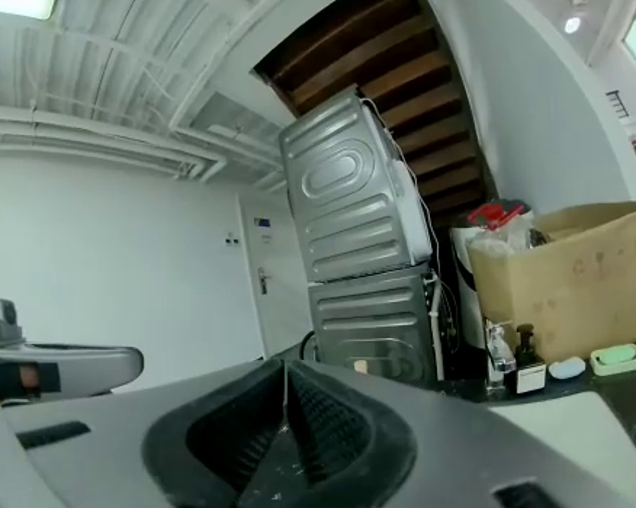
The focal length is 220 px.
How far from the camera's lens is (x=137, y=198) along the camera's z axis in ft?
5.266

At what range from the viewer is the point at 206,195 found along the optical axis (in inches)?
88.86

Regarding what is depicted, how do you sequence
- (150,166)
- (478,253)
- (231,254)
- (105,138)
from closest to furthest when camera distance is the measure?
(478,253), (105,138), (150,166), (231,254)

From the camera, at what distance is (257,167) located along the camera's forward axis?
2709 mm

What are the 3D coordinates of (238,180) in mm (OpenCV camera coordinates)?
(-1032, -980, 2691)

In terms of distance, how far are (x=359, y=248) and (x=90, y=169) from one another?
7.627ft

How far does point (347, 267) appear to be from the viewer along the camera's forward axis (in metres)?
0.915

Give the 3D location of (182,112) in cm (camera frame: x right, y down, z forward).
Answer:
(-99.4, -108.2, 128.3)

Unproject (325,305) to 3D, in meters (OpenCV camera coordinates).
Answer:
(0.038, 0.230, 0.974)

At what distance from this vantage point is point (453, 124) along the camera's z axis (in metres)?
1.544

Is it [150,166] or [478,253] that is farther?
[150,166]

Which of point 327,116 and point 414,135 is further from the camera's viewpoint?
point 414,135

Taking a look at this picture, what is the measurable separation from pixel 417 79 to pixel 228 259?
241.6 centimetres

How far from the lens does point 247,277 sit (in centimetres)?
248.7

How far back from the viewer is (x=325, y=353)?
0.975 metres

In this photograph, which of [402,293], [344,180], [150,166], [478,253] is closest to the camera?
[478,253]

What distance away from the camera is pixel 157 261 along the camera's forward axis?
5.492 ft

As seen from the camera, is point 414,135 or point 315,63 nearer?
point 315,63

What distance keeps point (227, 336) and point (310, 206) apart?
5.865 ft

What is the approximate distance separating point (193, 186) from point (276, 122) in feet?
3.768

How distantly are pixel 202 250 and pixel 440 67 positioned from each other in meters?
2.597

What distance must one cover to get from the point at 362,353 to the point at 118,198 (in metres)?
2.247

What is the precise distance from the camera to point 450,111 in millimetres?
1483
